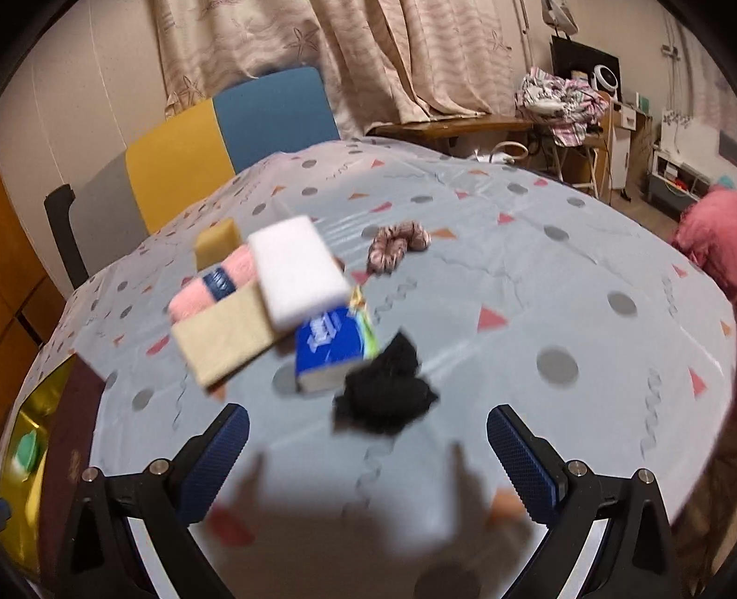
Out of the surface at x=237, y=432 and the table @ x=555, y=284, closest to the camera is the surface at x=237, y=432.
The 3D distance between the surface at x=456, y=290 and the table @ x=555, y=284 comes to 0.092 metres.
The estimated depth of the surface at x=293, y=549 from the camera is 0.101 metres.
